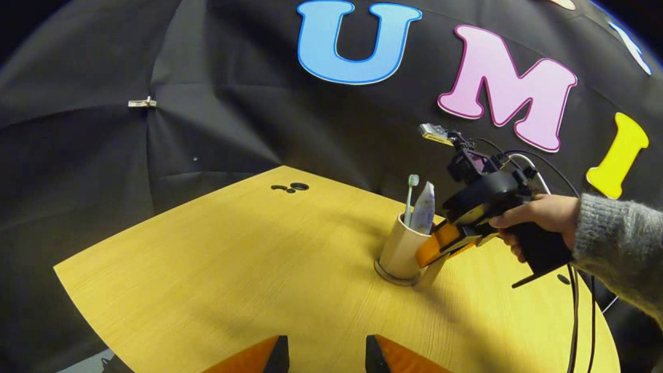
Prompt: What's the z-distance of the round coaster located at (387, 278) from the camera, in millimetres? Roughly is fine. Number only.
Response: 402

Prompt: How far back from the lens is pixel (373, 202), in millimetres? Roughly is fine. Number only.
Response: 718

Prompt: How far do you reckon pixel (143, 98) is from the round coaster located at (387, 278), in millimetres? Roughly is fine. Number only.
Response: 841

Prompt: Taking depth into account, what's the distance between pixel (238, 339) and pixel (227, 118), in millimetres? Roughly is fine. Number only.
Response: 726

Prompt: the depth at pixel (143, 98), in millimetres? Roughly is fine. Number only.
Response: 577

